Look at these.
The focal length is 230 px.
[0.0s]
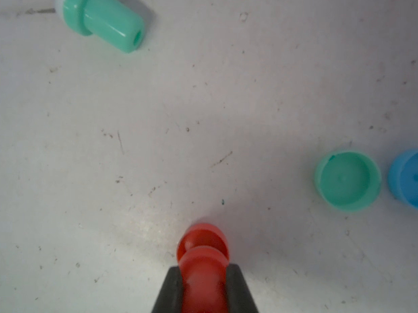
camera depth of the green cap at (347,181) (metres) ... 0.11
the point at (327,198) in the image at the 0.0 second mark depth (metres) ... 0.11
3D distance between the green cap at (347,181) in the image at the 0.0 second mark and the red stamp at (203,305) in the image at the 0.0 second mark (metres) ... 0.08
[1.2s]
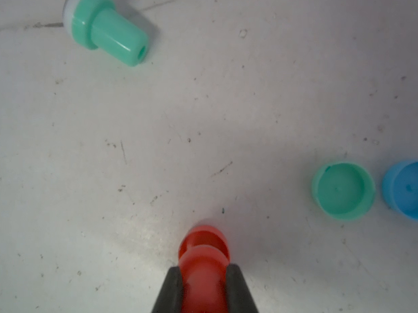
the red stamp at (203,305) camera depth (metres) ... 0.07
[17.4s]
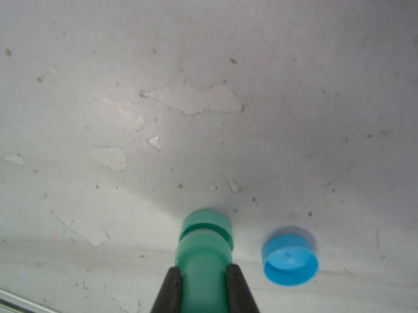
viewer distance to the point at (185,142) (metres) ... 0.10
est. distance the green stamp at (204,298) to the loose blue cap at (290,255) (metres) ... 0.06
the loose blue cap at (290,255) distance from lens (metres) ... 0.12
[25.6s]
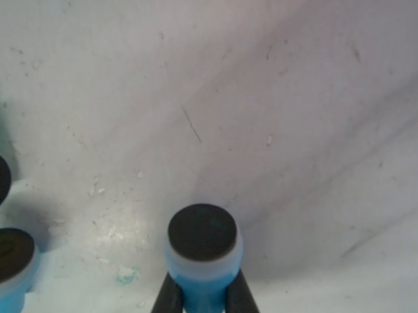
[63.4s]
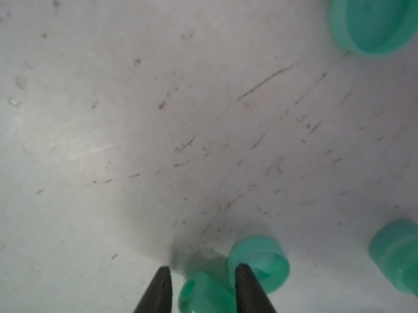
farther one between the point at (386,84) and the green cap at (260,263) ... green cap at (260,263)
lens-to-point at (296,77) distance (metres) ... 0.08
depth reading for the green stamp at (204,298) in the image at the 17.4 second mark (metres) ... 0.08
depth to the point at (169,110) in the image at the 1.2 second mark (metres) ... 0.12
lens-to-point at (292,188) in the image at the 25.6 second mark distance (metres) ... 0.09
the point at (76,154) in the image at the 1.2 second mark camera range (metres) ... 0.13
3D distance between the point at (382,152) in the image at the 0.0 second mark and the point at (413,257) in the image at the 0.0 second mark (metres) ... 0.05
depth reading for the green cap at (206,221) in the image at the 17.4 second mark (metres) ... 0.11
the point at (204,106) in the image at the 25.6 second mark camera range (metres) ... 0.08
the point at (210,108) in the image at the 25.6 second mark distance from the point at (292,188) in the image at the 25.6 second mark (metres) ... 0.04
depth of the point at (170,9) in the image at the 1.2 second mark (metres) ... 0.12
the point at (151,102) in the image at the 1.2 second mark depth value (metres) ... 0.12
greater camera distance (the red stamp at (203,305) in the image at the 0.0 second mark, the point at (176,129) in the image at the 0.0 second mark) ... point at (176,129) in the image at the 0.0 second mark
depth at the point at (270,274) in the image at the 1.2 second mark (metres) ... 0.12
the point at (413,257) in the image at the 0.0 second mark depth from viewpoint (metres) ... 0.11
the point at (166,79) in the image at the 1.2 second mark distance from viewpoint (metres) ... 0.12
